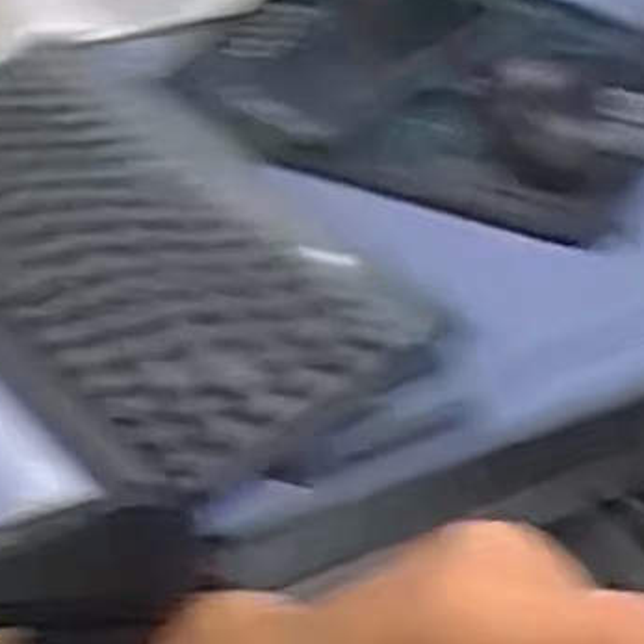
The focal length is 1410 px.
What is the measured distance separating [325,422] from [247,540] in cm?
6.0

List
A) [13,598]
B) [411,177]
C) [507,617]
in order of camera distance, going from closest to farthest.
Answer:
1. [507,617]
2. [13,598]
3. [411,177]

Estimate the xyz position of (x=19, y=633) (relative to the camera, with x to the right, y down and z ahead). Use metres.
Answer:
(-0.078, 0.081, 0.365)

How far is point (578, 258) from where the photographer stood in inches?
24.26

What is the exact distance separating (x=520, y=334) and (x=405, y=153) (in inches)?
5.36

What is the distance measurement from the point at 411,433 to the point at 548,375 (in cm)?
6.5

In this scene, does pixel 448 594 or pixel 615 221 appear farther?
pixel 615 221

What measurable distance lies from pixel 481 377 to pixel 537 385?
0.03 metres

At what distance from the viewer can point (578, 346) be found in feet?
1.88

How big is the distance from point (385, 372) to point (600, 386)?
8.9 cm

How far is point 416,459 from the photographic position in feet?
1.75

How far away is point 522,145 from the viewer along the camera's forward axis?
26.25 inches

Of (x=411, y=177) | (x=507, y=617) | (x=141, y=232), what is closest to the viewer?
(x=507, y=617)

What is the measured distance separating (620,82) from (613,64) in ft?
0.05

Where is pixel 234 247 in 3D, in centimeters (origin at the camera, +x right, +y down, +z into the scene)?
(-3.5, -3.0, 57.5)

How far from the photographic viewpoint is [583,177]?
658 millimetres

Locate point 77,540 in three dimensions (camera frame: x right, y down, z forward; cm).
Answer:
(-6.3, 5.7, 36.4)

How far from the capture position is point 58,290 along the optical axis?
1.874ft

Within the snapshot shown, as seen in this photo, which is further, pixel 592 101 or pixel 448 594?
pixel 592 101

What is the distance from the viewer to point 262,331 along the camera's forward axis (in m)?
0.54

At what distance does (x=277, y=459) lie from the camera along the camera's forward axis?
0.51 meters

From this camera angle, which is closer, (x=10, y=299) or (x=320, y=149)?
(x=10, y=299)

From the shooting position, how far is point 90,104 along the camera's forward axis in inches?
25.73
